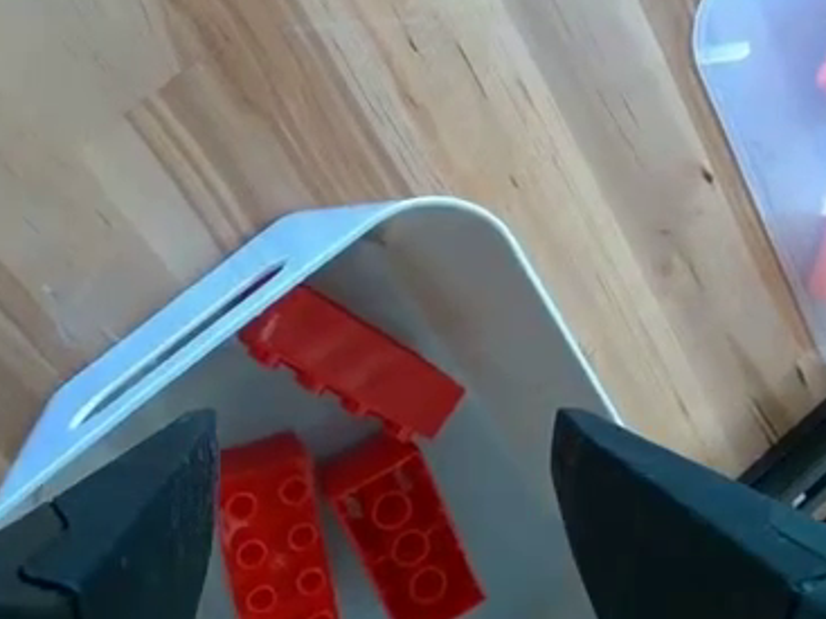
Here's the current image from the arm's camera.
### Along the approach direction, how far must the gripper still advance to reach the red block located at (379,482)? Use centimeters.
10 cm.

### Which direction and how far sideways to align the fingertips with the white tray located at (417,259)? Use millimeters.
Right 18 mm.

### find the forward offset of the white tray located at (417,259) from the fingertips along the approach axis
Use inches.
5 in.

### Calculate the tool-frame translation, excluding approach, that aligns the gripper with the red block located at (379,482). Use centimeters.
Right 1 cm, then down 8 cm.

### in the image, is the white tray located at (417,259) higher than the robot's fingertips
Yes.

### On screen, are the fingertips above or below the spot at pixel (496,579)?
Above.

